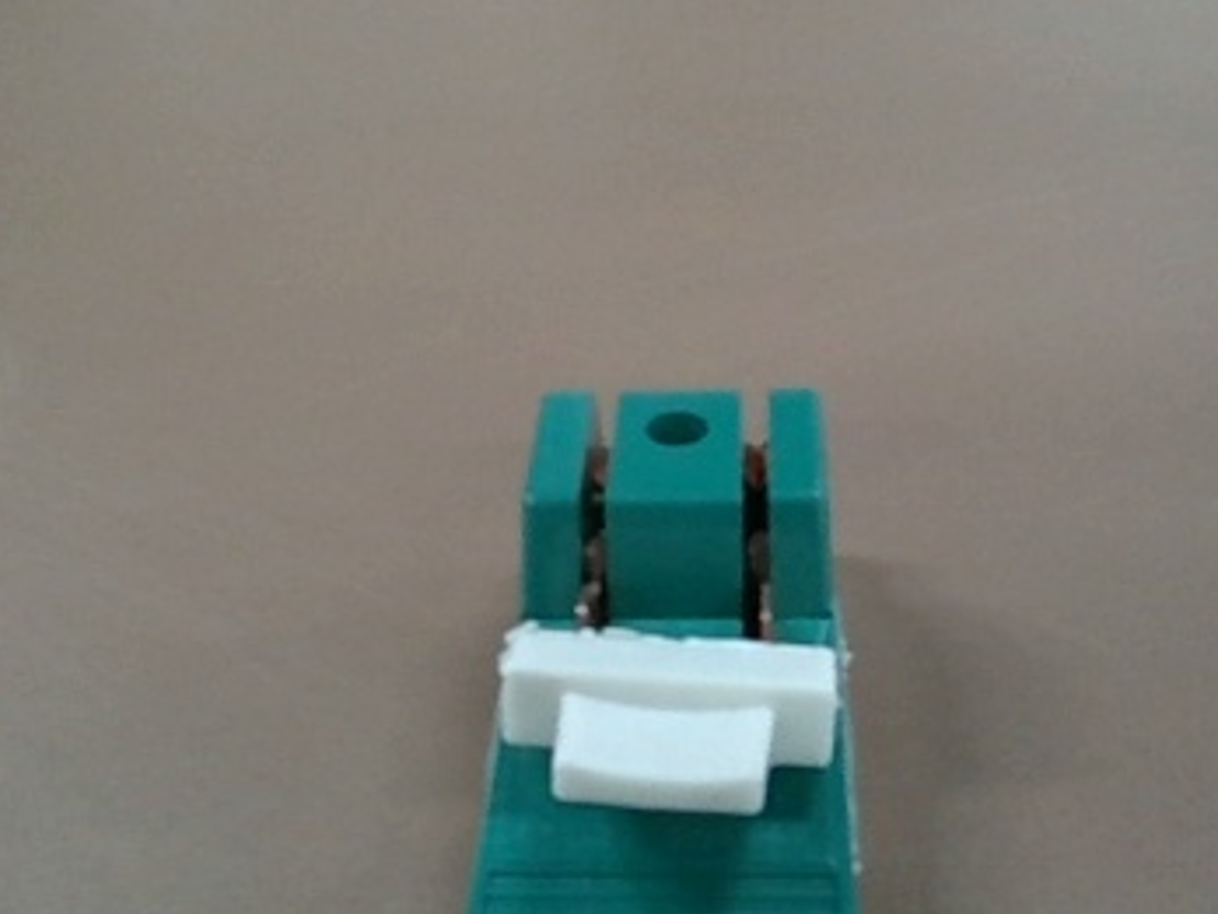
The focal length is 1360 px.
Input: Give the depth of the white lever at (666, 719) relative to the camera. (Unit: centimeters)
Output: 15.1 cm
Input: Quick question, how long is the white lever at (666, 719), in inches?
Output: 0.9 in
